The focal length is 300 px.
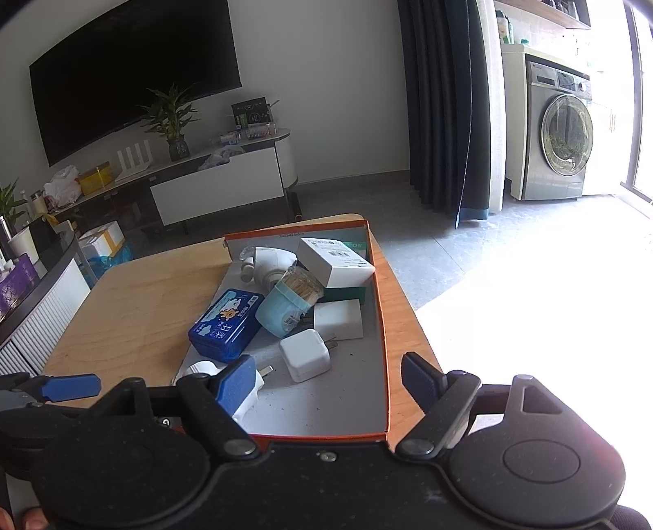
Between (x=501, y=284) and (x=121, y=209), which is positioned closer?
(x=501, y=284)

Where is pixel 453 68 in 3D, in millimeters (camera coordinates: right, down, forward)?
(505, -807, 974)

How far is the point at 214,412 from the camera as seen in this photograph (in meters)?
0.068

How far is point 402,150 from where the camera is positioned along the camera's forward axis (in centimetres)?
167.9

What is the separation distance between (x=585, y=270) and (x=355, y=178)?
1.318 metres

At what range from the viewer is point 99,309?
427mm

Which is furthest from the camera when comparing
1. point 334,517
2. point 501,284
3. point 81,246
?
point 81,246

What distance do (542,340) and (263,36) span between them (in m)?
1.788

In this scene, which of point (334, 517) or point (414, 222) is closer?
point (334, 517)

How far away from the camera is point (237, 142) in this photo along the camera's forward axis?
1312mm

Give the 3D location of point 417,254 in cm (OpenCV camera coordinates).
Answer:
(34.5, -4.3, 112.6)

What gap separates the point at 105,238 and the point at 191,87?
0.870 metres

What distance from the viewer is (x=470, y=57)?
2.824 feet

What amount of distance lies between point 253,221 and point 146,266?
104.3 centimetres

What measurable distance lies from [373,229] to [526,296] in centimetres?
70.7

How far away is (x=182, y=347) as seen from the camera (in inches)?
13.00

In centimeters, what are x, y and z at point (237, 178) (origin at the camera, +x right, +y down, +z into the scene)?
(-37.8, -37.3, 124.0)

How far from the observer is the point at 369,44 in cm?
132.1

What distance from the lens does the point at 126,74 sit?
44.75 inches

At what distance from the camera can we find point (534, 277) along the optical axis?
93.8cm

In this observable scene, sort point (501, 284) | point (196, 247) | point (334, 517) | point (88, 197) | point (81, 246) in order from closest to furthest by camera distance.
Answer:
point (334, 517)
point (196, 247)
point (501, 284)
point (81, 246)
point (88, 197)

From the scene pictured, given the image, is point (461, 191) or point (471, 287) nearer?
point (471, 287)

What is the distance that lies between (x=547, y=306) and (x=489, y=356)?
0.334m
